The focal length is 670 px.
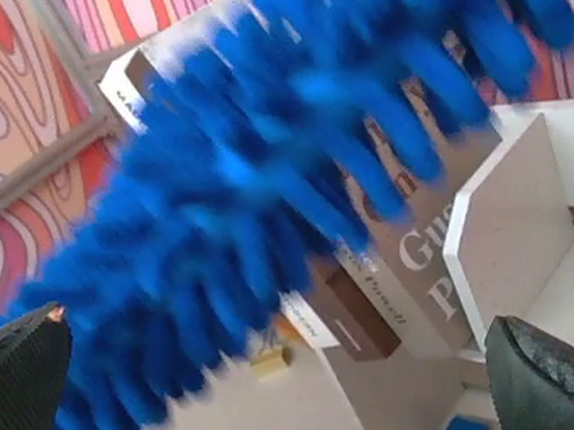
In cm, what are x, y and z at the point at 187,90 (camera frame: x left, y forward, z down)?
(2.5, 16.7, -3.1)

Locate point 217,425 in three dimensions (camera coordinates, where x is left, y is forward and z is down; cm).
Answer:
(9.5, 90.1, 28.8)

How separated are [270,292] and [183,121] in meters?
0.047

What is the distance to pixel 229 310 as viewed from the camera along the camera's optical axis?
0.160 m

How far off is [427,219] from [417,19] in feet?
1.093

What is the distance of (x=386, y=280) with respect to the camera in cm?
44.1

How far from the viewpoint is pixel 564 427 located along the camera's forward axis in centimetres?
10.9

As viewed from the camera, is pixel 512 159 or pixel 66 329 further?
pixel 512 159

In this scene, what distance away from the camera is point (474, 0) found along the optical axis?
5.18 inches

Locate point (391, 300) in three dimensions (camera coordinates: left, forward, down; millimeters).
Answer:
(-71, 452, 58)

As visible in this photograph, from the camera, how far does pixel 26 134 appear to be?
1002 millimetres

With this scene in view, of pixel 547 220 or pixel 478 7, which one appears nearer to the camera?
pixel 478 7

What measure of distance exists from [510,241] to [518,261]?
0.020m

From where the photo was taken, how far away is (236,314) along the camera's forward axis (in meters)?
0.160

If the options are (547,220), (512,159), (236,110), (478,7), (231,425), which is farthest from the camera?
(231,425)

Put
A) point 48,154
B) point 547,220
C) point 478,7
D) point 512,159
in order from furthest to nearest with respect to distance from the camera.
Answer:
1. point 48,154
2. point 547,220
3. point 512,159
4. point 478,7

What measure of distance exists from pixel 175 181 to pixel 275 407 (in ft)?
2.532

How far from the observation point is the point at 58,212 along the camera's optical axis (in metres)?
1.033

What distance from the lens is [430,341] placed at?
45.1 cm

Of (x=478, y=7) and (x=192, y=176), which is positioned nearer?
(x=478, y=7)

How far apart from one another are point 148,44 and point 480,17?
1.128 feet

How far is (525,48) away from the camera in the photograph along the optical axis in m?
0.134
